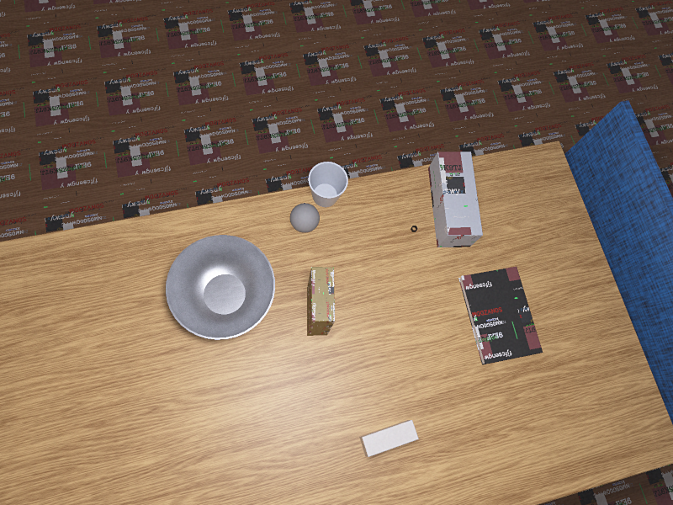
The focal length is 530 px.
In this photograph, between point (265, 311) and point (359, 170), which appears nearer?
point (265, 311)

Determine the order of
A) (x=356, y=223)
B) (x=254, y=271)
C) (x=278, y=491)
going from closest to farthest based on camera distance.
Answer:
(x=278, y=491) → (x=254, y=271) → (x=356, y=223)

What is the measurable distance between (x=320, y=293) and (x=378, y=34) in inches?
61.45

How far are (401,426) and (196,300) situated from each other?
1.484ft

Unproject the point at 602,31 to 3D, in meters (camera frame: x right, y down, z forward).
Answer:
(1.130, -0.937, 2.261)

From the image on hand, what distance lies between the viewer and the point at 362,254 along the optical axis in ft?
3.61

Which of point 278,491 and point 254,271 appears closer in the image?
point 278,491

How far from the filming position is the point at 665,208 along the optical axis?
1.08 meters

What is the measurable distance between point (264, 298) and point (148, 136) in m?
1.14

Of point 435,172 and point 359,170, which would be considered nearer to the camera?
point 435,172

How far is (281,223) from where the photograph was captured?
1103 millimetres

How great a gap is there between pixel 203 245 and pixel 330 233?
25.9 centimetres

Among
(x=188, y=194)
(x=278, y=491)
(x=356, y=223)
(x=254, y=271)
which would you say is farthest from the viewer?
(x=188, y=194)

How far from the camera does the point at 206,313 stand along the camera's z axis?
102.4 centimetres

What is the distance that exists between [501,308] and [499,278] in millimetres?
63

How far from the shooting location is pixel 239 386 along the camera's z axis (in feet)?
3.27

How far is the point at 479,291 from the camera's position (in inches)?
42.72

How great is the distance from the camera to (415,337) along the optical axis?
1.06m

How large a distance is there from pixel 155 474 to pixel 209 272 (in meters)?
0.37

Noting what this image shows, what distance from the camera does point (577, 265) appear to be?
114.3 centimetres

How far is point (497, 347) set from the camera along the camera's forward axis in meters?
1.05

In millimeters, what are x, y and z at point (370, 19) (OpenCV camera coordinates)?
(138, -940, 2155)

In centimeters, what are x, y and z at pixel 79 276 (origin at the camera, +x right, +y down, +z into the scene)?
(-49.6, 4.6, 102.8)
